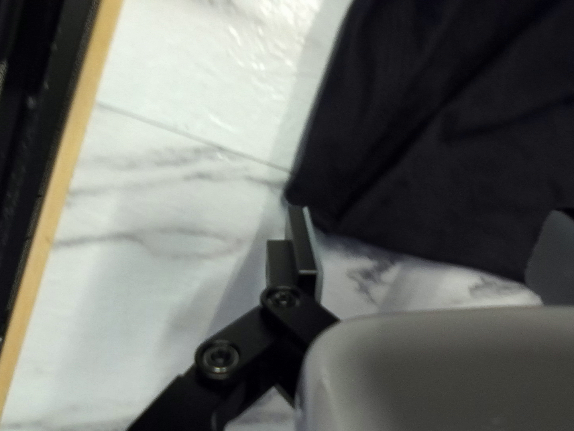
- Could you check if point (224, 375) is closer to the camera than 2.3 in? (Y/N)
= N
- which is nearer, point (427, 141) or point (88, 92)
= point (88, 92)
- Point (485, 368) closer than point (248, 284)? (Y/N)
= Y
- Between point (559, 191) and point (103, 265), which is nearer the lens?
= point (103, 265)
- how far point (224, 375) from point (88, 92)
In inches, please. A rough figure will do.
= 4
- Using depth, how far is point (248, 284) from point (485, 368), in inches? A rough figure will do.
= 5
